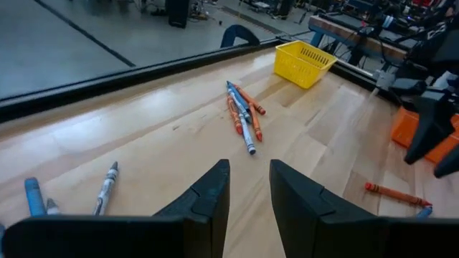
> The blue crayon at 37,208 or the red-orange crayon at 405,197 — which is the hand nearer to? Format: JSON
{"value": "blue crayon"}
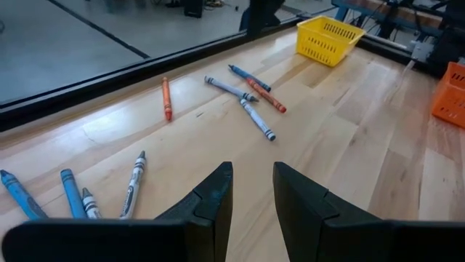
> The blue crayon at 26,202 or the red-orange crayon at 252,83 — which is the hand nearer to? Format: JSON
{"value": "blue crayon"}
